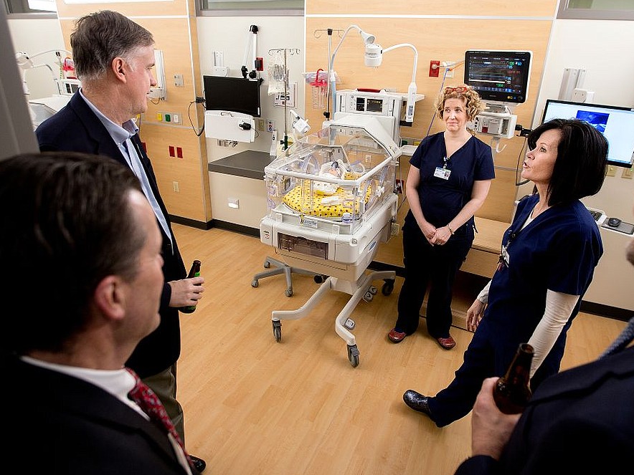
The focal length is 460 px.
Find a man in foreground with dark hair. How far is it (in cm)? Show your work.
Position in the image: (120, 140)
Opposite edges: (93, 16), (197, 468)
Apparent size = √((197 − 93)² + (468 − 16)²) = 464 px
Physical size ≈ 160.8 cm
Depth = focal length × physical size ÷ apparent size = 460 × 160.8 ÷ 464 = 159.4 cm
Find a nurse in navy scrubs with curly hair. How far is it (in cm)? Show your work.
Position in the image: (441, 213)
Opposite edges: (414, 332), (466, 85)
Apparent size = √((466 − 414)² + (332 − 85)²) = 252 px
Physical size ≈ 147.6 cm
Depth = focal length × physical size ÷ apparent size = 460 × 147.6 ÷ 252 = 269.4 cm
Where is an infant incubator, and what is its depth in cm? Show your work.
Position in the image: (333, 213)
Opposite edges: (346, 114), (348, 359)
Apparent size = √((348 − 346)² + (359 − 114)²) = 245 px
Physical size ≈ 137.7 cm
Depth = focal length × physical size ÷ apparent size = 460 × 137.7 ÷ 245 = 258.5 cm
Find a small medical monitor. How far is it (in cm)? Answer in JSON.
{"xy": [607, 124], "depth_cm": 268.5}
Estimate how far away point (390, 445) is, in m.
2.26
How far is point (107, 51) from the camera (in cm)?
156.3
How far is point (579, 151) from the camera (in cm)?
165.7
